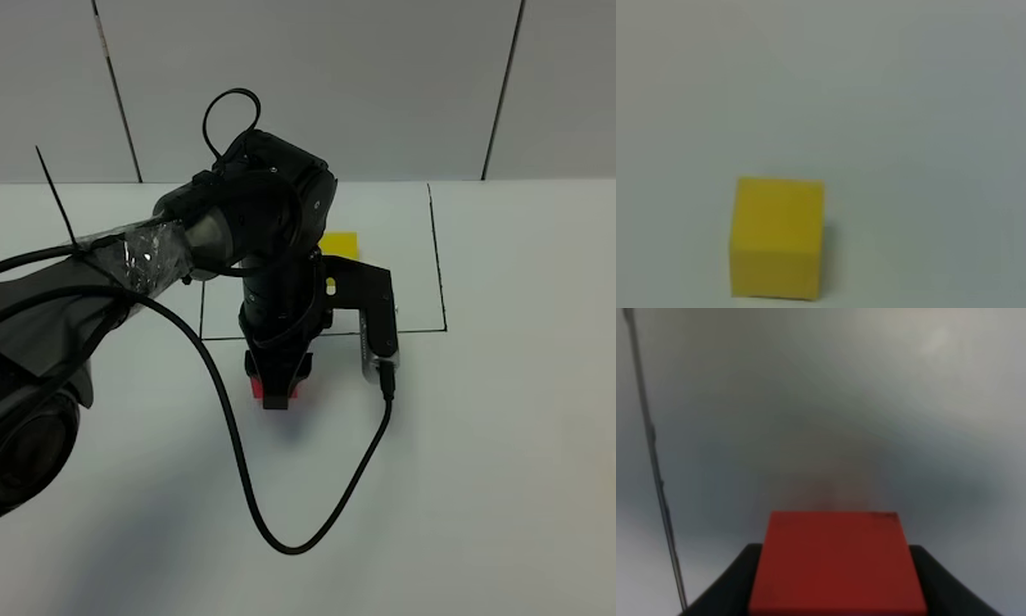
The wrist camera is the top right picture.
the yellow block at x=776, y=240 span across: 4.1 centimeters
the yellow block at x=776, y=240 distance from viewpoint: 32.3 centimeters
